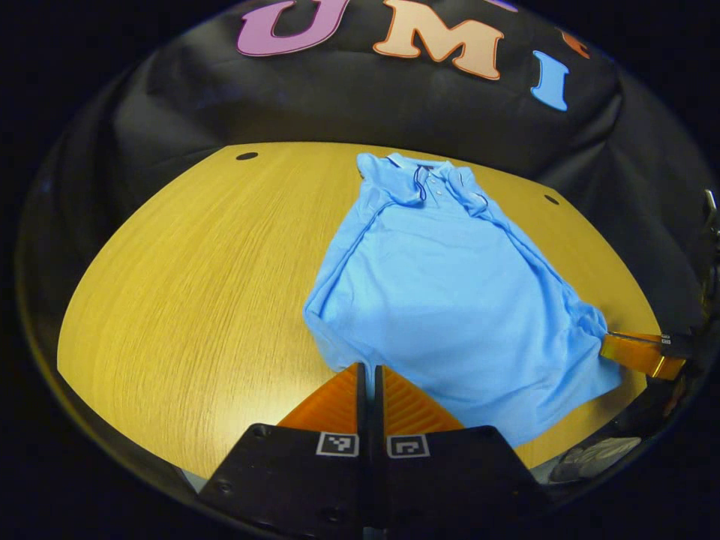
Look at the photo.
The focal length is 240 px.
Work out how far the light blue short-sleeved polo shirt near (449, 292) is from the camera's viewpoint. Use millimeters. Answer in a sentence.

The light blue short-sleeved polo shirt near (449, 292) sits 226 millimeters from the camera.

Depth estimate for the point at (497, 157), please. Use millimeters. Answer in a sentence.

The camera sees the point at (497, 157) at a depth of 553 millimeters.

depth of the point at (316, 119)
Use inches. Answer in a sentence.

Along the camera's viewing axis, the point at (316, 119) is 19.4 inches out.

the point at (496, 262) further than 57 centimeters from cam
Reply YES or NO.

NO

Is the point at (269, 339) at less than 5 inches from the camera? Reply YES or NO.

NO

